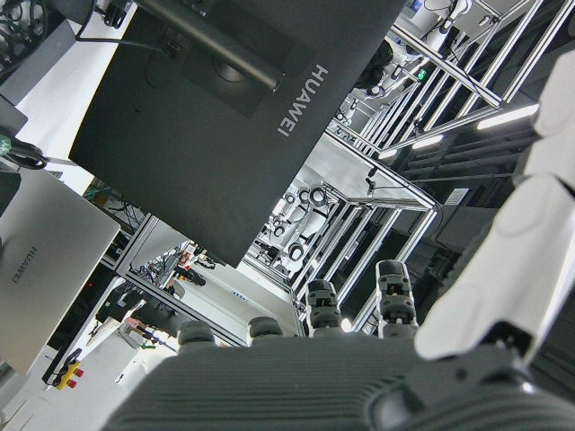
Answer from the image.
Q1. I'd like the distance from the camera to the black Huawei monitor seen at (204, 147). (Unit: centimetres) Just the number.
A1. 60.6

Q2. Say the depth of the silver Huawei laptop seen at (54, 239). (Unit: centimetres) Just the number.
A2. 73.7

